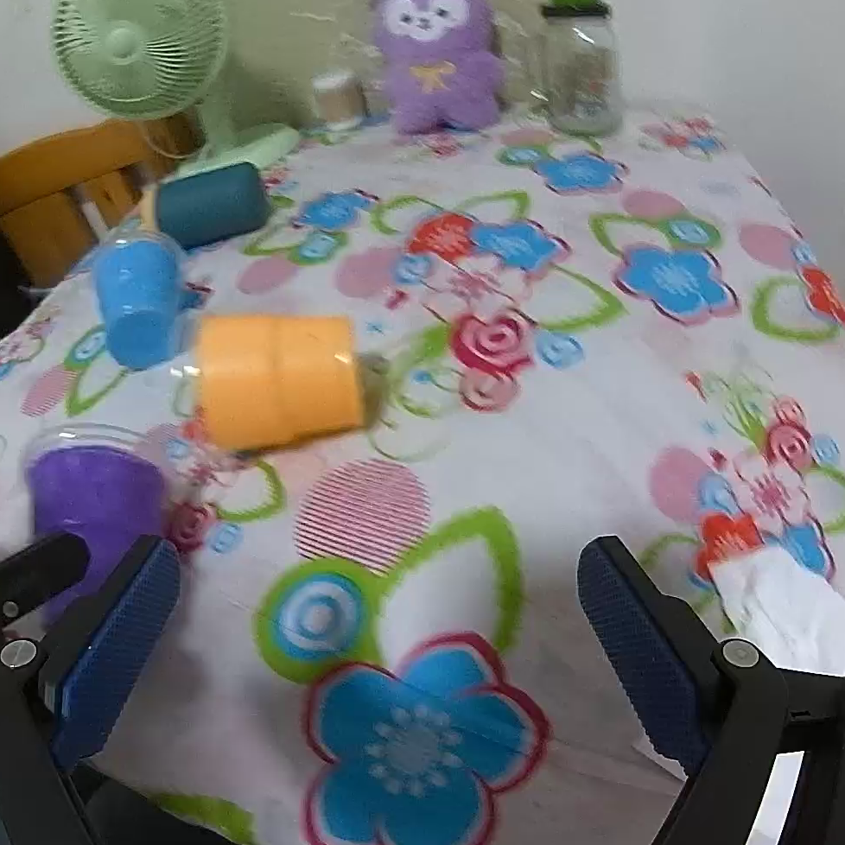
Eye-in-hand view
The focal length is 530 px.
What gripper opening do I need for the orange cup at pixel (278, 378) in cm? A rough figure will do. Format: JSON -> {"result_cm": 7}
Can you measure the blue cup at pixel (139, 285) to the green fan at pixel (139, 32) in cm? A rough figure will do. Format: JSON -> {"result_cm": 32}
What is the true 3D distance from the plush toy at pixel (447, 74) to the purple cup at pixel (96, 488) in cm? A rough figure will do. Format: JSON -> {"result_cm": 52}
